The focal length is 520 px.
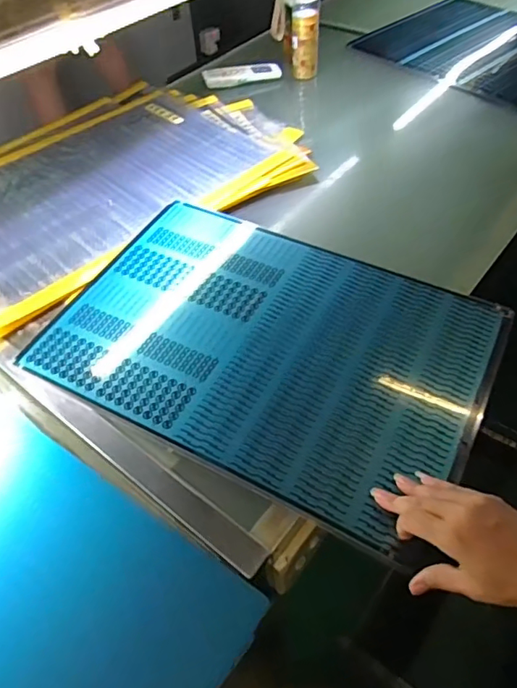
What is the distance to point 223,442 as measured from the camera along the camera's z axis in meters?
0.552

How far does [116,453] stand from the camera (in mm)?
552

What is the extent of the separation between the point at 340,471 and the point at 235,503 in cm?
11.0

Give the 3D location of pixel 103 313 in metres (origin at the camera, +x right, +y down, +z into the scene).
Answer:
(-0.199, -0.039, 0.673)

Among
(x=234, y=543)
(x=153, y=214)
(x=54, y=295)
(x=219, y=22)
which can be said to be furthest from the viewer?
(x=219, y=22)

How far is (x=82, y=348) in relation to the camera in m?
0.645

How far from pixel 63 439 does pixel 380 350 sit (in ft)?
1.224

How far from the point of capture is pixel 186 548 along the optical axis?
496 mm

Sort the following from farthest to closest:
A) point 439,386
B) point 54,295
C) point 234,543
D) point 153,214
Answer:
point 153,214 → point 54,295 → point 439,386 → point 234,543

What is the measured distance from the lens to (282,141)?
35.46 inches

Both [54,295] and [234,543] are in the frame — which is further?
[54,295]

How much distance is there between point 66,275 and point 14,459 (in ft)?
0.899

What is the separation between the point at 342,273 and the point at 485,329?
0.194m

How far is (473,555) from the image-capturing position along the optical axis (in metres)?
0.410

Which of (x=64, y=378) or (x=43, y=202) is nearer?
(x=64, y=378)

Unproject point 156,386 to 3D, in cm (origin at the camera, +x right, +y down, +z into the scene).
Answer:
(-11.8, 4.9, 60.3)

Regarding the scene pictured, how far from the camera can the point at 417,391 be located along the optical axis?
1.933 ft

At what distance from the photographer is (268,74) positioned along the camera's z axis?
3.453ft

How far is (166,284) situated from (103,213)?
0.193 metres

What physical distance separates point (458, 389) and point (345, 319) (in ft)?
0.516

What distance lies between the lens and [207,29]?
6.723 feet

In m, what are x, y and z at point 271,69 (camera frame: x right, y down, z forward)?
(0.027, -0.561, 1.061)

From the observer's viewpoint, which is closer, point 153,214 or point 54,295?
point 54,295
